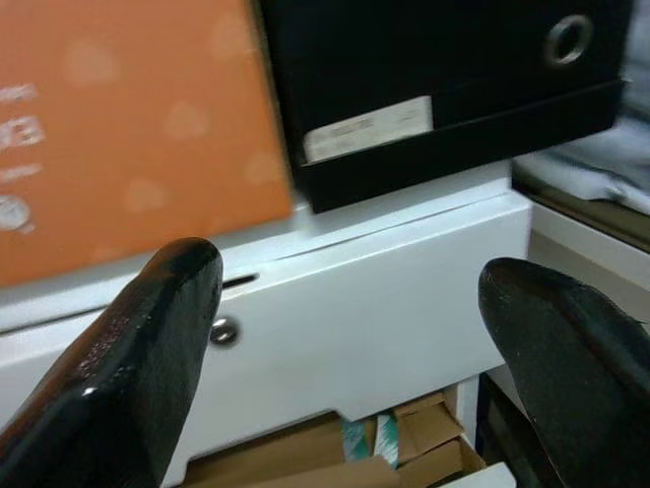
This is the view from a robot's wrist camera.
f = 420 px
How far into the scene is the black file box at column 436, row 92, counting from the camera (metres)? -> 0.229
How much distance separates the camera from the spot at column 279, row 448 (metres)? -> 0.438
From this vantage point, how far off is the spot at column 55, row 163 (metres)? -> 0.210
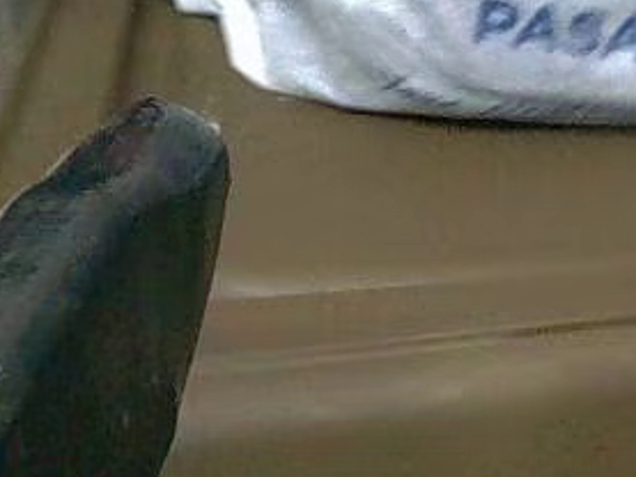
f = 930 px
How far into the scene is the spot at column 556, row 349, counting from the camera (metres)? -> 0.205
How much distance separates the camera from the spot at column 412, row 225 (metres)? -> 0.257
From this vantage point, how far off is the spot at column 265, row 455 (metres)? -> 0.196
